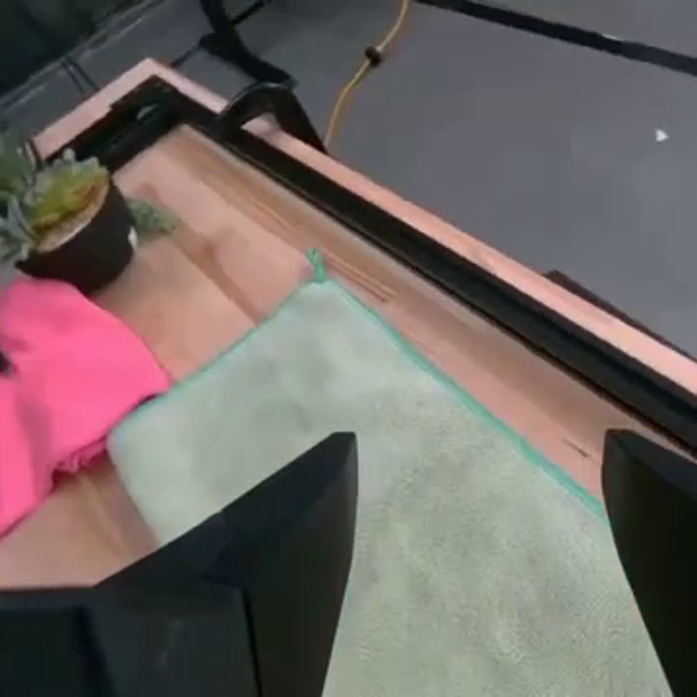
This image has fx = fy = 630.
**Question:** To centre the pink towel seen at (35, 415) in view, should the wrist camera pan left or right?
**Answer:** left

**Question:** To back away from the pale green towel seen at (490, 606), should the gripper move toward the left or right side of the image?
**Answer:** left

**Question:** Would the pale green towel seen at (490, 606) be on the right or left hand side of a person facing the camera head-on?
**Answer:** left

